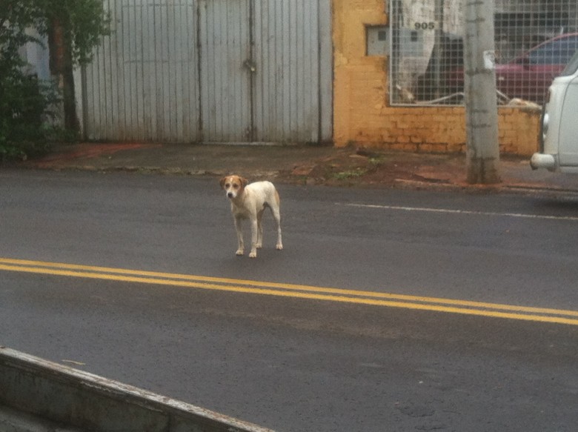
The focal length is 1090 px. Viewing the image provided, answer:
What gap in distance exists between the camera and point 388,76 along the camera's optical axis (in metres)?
18.2

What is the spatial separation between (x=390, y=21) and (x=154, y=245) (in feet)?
29.9

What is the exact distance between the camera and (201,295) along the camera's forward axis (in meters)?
8.18

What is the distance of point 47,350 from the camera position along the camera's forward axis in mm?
6785

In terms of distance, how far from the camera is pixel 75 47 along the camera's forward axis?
18750 mm

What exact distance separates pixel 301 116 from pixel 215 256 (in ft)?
31.2

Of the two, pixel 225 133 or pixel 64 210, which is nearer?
pixel 64 210

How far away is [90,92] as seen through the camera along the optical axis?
2053cm

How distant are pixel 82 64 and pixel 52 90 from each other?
2.67 feet

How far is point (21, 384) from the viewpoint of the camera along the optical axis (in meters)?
5.22

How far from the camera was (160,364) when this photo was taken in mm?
6453

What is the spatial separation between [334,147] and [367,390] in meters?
12.8

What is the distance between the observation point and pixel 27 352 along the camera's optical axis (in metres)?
6.75

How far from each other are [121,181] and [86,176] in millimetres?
1053

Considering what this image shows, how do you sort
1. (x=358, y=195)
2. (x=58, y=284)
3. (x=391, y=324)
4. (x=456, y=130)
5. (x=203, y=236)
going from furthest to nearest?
(x=456, y=130) > (x=358, y=195) > (x=203, y=236) > (x=58, y=284) > (x=391, y=324)

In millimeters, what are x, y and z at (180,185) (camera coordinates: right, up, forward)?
(-1482, 415, 14930)

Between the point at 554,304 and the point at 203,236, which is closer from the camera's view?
the point at 554,304

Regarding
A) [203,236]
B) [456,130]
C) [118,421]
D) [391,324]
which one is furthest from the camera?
[456,130]

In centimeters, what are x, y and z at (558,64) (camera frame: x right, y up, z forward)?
(420, 237, 1705)

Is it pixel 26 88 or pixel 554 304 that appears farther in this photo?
pixel 26 88

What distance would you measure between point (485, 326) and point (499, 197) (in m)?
6.70

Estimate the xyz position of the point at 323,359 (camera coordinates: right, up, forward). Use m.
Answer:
(0.20, -0.85, 6.50)

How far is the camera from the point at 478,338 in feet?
22.6
